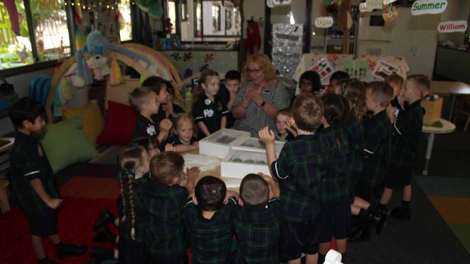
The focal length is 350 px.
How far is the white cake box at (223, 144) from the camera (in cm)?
262.1
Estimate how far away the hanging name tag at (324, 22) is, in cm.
448.0
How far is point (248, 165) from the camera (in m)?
2.250
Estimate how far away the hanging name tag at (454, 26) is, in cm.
344.3
